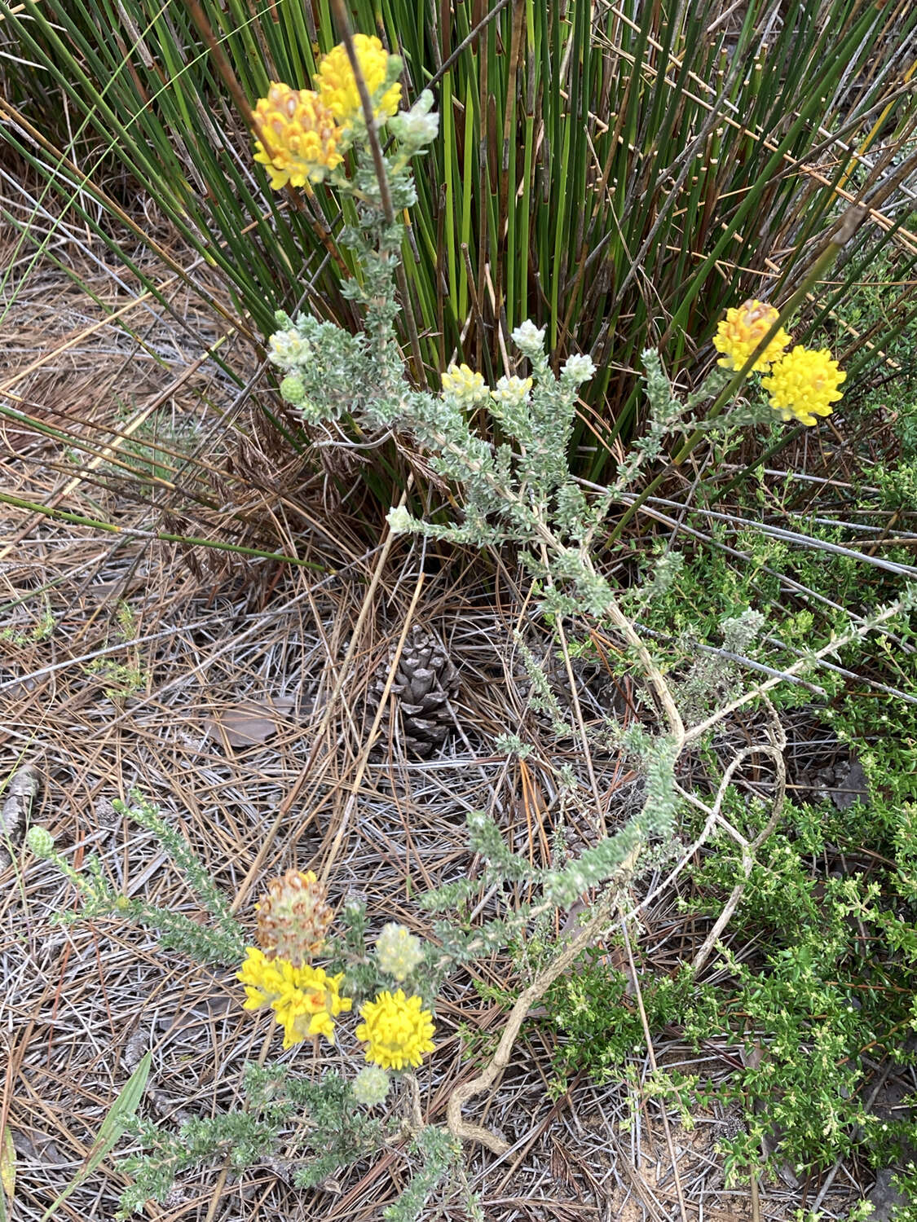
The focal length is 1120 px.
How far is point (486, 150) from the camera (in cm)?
68.1
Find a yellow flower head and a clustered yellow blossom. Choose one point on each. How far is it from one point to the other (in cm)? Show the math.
Yellow flower head: at (293, 995), depth ~ 46.3 cm
Clustered yellow blossom: at (320, 114), depth ~ 43.3 cm
Offset across the image ~ 35.1 cm
Depth offset = 46.3 - 43.3 = 3.0 cm
Total distance = sqrt(offset across the image**2 + depth offset**2) = sqrt(35.1**2 + 3.0**2) = 35.2 cm
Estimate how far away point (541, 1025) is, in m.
0.650
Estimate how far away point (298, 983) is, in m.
0.465
